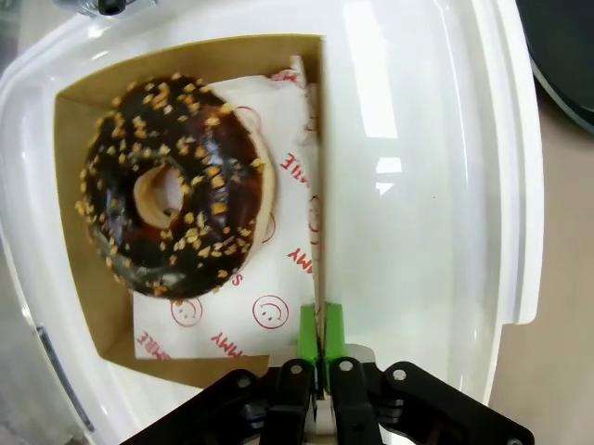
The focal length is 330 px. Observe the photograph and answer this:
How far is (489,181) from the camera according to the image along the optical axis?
0.121 m

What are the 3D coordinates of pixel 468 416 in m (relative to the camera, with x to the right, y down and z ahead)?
(0.044, 0.048, 0.074)

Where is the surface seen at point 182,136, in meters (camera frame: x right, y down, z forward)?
(-0.044, -0.037, 0.112)

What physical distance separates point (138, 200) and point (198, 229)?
0.034m

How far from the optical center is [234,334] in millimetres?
163

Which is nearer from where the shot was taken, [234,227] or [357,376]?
[357,376]

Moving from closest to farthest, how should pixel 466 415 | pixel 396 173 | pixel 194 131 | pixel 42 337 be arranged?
pixel 466 415 < pixel 194 131 < pixel 396 173 < pixel 42 337

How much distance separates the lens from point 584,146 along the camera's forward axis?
0.121 m

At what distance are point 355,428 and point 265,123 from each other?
0.375 ft

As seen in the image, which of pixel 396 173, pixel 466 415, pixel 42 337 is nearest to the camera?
pixel 466 415

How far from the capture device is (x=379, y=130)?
13.3 centimetres

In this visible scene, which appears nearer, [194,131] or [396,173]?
[194,131]

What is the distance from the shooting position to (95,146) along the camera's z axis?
120mm

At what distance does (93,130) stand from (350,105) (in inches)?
5.05

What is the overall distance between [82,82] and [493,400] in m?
0.276

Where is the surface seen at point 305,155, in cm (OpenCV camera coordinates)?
(0.1, -3.4, 13.2)

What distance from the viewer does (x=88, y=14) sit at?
0.107 metres

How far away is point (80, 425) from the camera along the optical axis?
0.203 m

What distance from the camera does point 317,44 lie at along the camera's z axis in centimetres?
11.1

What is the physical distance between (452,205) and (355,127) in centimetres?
5.4

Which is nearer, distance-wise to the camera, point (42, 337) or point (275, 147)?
point (275, 147)

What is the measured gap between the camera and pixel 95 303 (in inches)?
6.19

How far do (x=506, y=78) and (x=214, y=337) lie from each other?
6.98 inches
